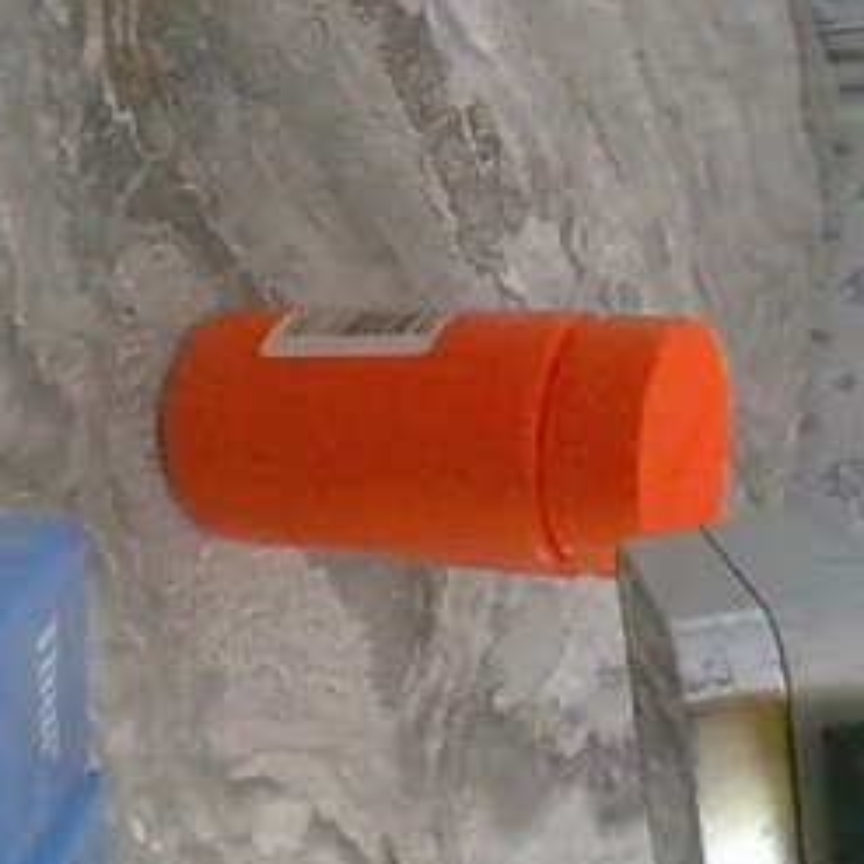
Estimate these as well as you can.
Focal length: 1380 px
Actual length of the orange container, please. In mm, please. Approx. 119 millimetres
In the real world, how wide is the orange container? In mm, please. Approx. 50 millimetres
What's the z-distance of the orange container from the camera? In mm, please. Approx. 260 millimetres
